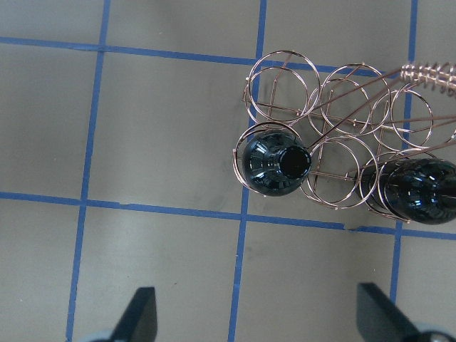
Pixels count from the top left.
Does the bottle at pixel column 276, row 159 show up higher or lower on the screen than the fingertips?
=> higher
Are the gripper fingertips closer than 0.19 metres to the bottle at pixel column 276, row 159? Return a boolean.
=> true
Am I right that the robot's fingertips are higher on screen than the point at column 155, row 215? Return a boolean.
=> false
